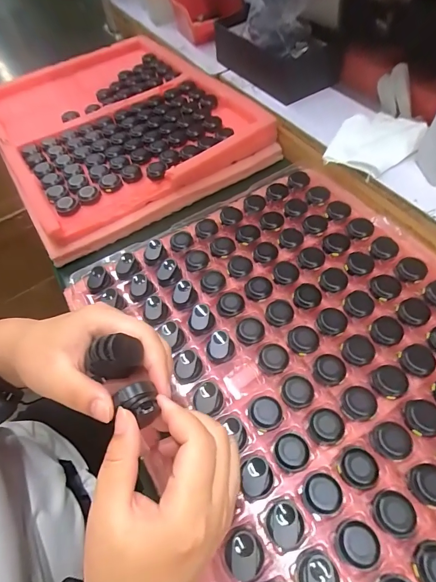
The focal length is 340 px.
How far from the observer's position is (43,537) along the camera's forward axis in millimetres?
298

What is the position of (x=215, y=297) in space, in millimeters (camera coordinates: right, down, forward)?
(-3, 7, 378)

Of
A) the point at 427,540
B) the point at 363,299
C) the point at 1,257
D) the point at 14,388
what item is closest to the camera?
the point at 427,540

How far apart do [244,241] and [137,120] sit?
31.7cm

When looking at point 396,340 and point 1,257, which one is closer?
point 396,340

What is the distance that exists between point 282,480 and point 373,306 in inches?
7.64

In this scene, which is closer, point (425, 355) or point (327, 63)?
point (425, 355)

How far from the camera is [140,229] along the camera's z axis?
490 millimetres

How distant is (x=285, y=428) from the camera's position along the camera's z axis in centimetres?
29.4

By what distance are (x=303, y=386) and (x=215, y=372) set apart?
8.3 centimetres

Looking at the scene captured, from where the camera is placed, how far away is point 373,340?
13.21 inches

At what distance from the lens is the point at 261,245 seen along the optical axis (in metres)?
0.408

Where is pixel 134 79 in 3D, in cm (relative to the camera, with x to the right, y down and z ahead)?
(-15.6, -39.5, 64.9)

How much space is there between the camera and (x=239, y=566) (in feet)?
0.784

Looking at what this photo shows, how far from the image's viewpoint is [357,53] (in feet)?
1.710

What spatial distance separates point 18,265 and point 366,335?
74.1 centimetres

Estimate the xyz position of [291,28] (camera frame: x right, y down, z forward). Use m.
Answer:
(0.103, -0.365, 0.492)

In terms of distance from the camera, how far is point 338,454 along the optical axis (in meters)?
0.281

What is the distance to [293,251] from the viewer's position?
0.401 metres

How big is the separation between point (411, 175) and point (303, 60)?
0.259 metres

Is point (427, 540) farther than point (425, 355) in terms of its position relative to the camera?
No

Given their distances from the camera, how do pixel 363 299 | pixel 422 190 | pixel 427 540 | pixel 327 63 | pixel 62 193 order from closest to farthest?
pixel 427 540
pixel 363 299
pixel 422 190
pixel 62 193
pixel 327 63

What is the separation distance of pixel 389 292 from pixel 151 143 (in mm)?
396
